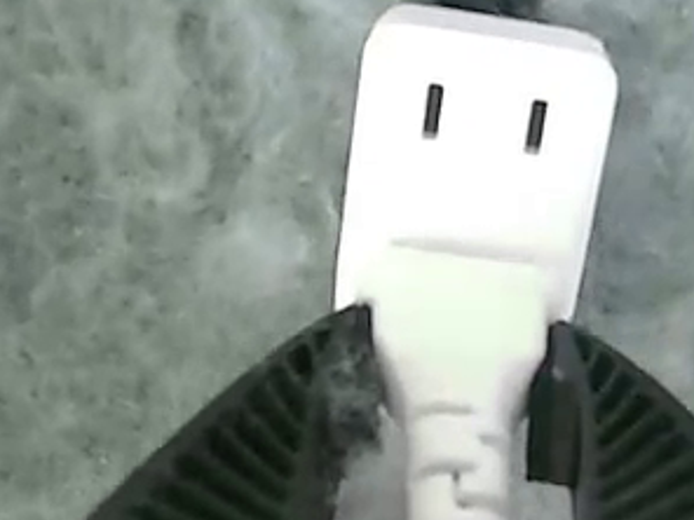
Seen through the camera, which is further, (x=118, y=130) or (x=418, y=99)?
(x=118, y=130)

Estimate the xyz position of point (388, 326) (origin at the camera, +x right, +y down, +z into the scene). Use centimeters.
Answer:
(0.5, 0.8, 12.5)

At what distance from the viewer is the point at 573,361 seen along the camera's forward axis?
0.388 ft

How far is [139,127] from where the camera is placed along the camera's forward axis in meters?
0.145

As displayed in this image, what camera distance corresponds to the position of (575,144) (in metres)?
0.122

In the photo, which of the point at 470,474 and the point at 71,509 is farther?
the point at 71,509

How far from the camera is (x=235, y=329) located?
0.151 metres

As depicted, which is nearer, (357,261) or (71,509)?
(357,261)

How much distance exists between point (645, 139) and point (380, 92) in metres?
0.040

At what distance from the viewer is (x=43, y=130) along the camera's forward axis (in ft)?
0.480

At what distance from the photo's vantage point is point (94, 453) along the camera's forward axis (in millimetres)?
158

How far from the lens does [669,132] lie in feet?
0.452

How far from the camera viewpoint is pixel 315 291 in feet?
0.487

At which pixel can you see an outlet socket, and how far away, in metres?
(474, 151), 0.123 metres

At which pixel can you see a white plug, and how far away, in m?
[451, 329], 0.123 m

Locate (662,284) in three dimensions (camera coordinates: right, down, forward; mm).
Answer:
(44, 4, 143)

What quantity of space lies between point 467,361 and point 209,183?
0.150 feet

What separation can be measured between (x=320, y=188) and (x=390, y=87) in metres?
0.026

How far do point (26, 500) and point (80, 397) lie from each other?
0.017m
